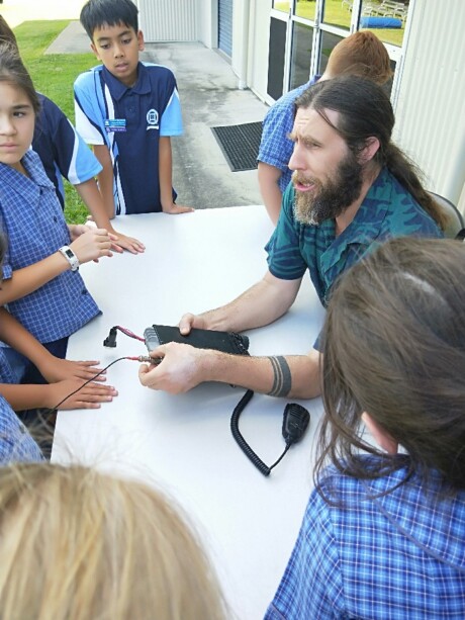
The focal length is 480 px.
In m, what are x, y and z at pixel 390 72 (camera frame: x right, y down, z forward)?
(0.69, -1.04, 2.10)

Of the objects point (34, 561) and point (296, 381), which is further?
point (296, 381)

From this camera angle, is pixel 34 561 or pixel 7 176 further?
pixel 7 176

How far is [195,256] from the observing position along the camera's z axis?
6.13ft

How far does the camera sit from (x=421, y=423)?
1.98 feet

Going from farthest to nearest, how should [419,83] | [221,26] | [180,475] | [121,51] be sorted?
[221,26], [419,83], [121,51], [180,475]

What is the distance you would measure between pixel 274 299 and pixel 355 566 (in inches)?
38.7

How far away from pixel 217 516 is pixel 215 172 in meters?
4.44

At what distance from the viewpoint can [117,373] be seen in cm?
133

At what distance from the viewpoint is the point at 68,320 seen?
1.47 meters

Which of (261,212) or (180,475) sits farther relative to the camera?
(261,212)

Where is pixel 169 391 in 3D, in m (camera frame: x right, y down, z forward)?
(-0.16, 0.21, 1.23)

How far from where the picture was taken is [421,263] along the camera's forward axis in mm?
681

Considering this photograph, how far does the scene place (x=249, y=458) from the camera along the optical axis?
3.59 ft

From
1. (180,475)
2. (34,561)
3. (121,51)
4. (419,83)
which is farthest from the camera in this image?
(419,83)

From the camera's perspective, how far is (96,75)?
2.18m

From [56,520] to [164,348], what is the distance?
838mm

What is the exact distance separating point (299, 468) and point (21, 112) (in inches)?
50.6

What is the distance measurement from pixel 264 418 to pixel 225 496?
24cm

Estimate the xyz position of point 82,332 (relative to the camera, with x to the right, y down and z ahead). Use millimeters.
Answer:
(-466, 69, 1484)

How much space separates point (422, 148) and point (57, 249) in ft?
7.95

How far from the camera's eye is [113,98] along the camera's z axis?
86.0 inches

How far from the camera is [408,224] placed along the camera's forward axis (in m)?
1.33
